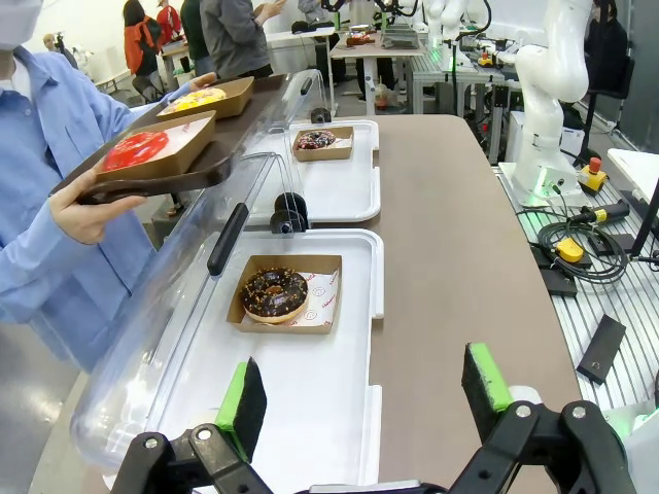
Using the wrist camera's axes, express the position of the dark sprinkled donut at 316,139 relative to the glazed chocolate donut at 273,295 as left/right, up/down and forward/back distances. I need it in mm. 47mm to the right / 328mm up / 370mm forward
Is a finger opening of 40mm wide enough for the glazed chocolate donut at 273,295? no
